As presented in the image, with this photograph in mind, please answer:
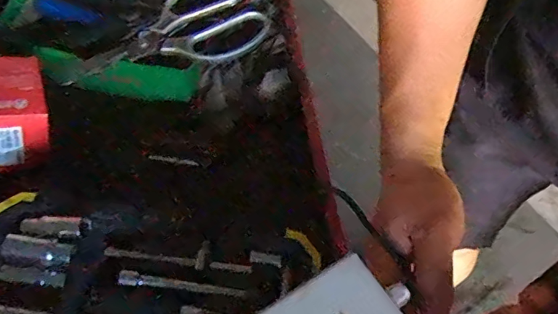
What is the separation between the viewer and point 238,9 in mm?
504

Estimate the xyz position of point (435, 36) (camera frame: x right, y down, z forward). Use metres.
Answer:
(0.114, -0.088, 0.349)

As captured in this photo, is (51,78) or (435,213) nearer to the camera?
(435,213)

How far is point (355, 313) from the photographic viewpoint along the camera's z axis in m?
0.283

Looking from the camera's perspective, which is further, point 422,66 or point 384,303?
point 422,66

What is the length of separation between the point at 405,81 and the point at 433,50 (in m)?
0.031

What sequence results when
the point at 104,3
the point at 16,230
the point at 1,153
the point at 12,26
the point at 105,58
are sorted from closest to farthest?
1. the point at 16,230
2. the point at 1,153
3. the point at 105,58
4. the point at 12,26
5. the point at 104,3

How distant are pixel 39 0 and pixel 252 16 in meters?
0.247

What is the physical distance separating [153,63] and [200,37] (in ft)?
0.176

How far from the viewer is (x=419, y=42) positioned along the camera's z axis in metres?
0.351

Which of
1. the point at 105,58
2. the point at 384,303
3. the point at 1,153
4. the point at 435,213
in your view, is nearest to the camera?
the point at 384,303

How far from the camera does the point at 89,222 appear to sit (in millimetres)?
372

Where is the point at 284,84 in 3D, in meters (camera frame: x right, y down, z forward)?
(0.005, -0.072, 0.475)

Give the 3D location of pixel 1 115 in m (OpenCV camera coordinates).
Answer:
(-0.236, -0.036, 0.406)

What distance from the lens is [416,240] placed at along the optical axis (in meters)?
0.322

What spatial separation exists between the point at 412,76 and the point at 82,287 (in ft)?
0.933

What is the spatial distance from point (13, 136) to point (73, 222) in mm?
116

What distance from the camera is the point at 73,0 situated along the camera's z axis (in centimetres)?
56.3

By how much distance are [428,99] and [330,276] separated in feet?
0.510

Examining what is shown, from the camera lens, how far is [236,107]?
0.486 m

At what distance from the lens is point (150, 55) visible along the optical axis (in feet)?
1.551

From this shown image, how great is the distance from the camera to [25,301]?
0.334 m

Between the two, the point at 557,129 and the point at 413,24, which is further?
the point at 557,129
